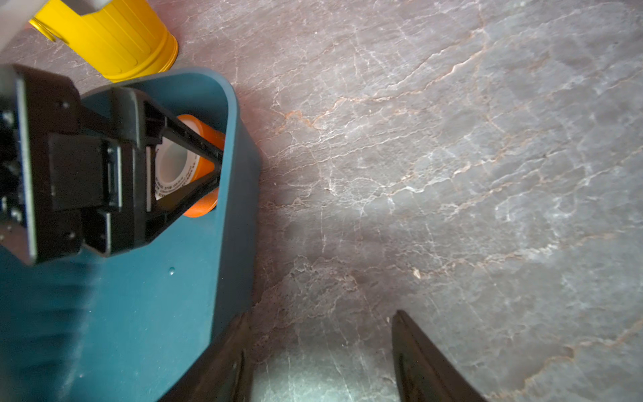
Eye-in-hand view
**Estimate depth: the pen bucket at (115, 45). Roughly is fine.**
Approximately 0.23 metres.

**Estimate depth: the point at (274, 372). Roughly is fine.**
Approximately 0.14 metres.

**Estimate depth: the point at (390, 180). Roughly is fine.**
Approximately 0.17 metres.

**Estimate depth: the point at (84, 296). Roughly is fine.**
Approximately 0.18 metres.

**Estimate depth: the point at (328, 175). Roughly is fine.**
Approximately 0.18 metres.

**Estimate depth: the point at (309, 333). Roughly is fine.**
Approximately 0.15 metres.

